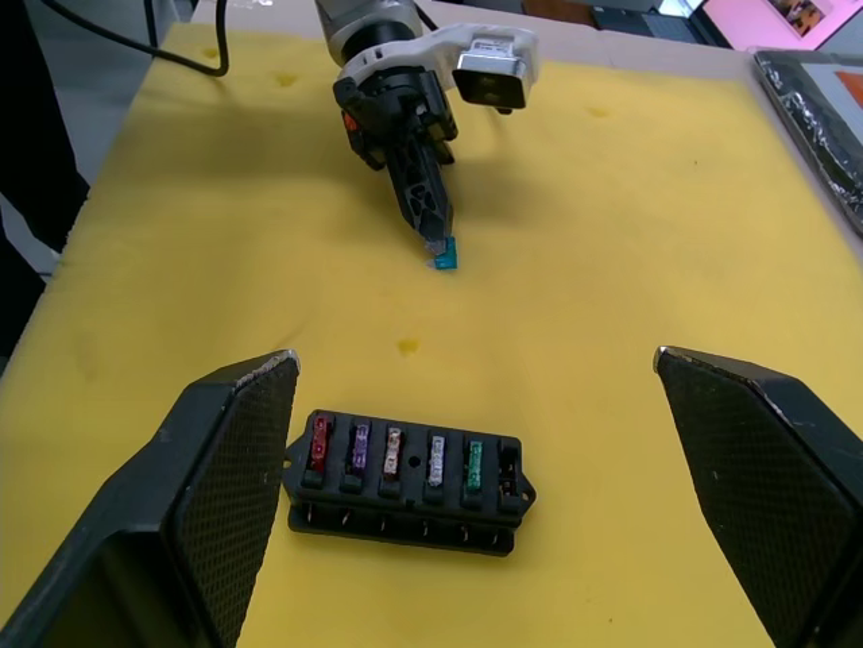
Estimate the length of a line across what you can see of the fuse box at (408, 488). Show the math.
Real span ≈ 4.5 cm
Endpoints: (402, 542), (417, 424)
Span in the image = √((417 - 402)² + (542 - 424)²) = 119 px
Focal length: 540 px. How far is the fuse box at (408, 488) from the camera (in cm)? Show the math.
Distance from the camera = focal length · real span / span in the image = 540 · 4.5 / 119 = 20.4 cm
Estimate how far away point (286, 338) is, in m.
0.264
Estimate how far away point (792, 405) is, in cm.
7.1
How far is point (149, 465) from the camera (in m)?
0.062
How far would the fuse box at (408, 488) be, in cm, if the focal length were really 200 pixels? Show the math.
Distance from the camera = focal length · real span / span in the image = 200 · 4.5 / 119 = 7.6 cm
